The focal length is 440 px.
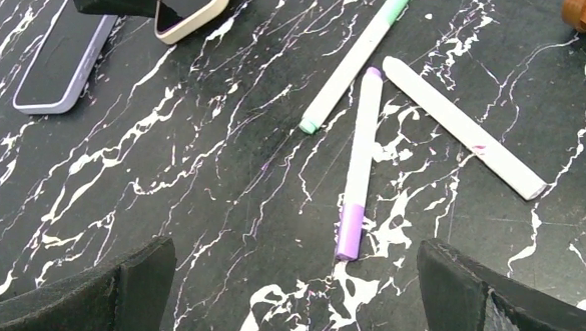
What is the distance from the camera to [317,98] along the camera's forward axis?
282mm

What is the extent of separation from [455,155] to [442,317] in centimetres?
13.7

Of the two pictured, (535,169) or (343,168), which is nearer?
(535,169)

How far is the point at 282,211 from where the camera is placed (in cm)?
26.4

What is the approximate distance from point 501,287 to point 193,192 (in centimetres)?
23.7

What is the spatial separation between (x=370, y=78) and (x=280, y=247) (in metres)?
0.12

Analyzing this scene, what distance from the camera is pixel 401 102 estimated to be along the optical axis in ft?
0.87

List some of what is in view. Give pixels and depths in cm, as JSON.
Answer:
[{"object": "table", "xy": [222, 252], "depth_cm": 26.8}]

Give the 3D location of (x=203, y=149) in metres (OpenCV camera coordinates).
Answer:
(-0.063, -0.011, 0.315)

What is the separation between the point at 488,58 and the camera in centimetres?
25.5

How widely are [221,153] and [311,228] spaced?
93mm

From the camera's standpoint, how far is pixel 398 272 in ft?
0.72

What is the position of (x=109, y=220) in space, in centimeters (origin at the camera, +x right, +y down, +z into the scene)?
(-13.3, 4.1, 32.1)

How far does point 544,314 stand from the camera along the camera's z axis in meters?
0.07

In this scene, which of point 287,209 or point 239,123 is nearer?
point 287,209

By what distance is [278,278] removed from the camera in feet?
0.80

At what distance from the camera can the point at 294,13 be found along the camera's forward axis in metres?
0.34

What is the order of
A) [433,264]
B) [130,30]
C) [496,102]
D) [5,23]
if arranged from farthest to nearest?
[5,23] > [130,30] > [496,102] > [433,264]
